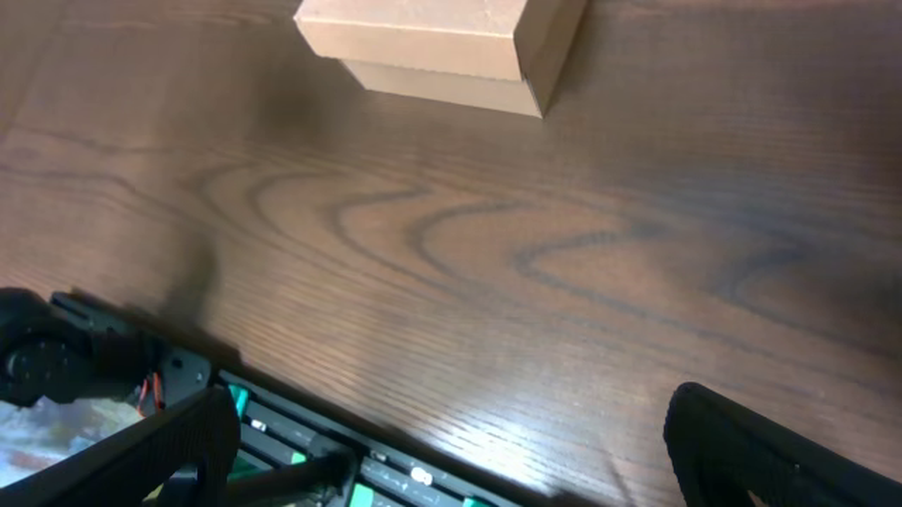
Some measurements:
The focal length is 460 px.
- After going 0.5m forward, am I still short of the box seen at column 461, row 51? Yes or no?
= No
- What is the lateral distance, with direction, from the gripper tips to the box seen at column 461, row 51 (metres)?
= 0.008 to the right
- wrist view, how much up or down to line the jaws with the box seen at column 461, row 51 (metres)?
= 0.066 up
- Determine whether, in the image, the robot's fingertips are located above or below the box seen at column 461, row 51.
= Below
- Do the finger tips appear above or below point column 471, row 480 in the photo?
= Above
